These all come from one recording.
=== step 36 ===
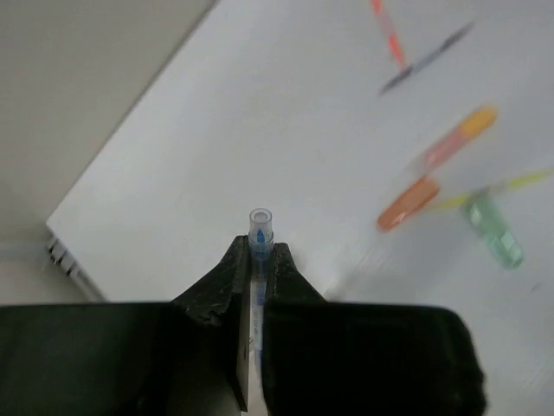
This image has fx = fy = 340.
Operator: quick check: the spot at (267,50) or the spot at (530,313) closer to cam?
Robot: The spot at (530,313)
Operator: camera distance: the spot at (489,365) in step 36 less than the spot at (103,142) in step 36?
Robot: Yes
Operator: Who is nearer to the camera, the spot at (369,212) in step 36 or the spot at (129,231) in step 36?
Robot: The spot at (369,212) in step 36
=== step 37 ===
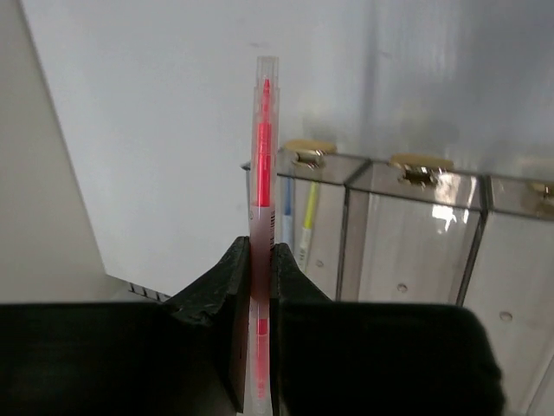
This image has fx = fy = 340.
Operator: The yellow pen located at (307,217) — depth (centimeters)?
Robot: 31.0 centimeters
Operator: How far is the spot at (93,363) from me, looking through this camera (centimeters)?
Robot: 3.1 centimeters
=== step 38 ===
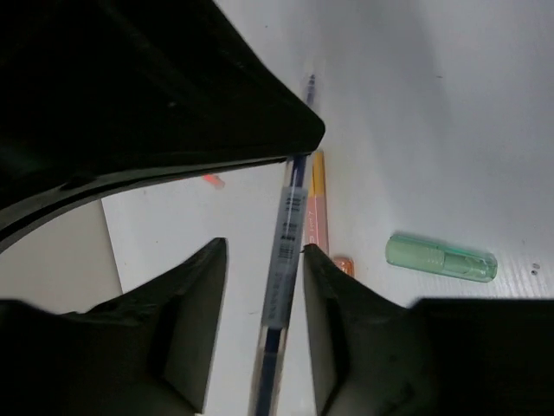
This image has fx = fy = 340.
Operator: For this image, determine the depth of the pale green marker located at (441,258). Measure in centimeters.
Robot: 27.6 centimeters
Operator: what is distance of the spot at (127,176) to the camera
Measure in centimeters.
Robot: 8.6 centimeters
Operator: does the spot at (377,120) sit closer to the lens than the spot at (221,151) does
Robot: No
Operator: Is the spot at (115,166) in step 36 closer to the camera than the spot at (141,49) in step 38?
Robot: No
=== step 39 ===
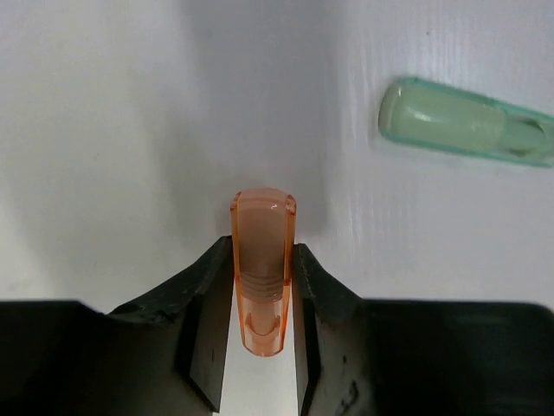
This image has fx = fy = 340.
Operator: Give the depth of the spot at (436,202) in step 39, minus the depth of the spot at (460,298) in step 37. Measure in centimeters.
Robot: -10.6 centimeters
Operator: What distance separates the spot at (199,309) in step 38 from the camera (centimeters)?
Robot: 9.9 centimeters
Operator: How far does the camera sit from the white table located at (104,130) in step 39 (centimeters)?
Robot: 14.9 centimeters
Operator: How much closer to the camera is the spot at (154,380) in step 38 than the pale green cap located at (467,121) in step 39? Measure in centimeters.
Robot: 7.5 centimeters
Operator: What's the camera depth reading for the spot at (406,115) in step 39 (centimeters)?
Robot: 14.0 centimeters
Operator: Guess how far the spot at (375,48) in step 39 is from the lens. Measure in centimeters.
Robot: 14.0 centimeters
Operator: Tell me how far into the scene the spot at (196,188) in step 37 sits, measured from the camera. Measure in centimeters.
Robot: 37.1 centimeters
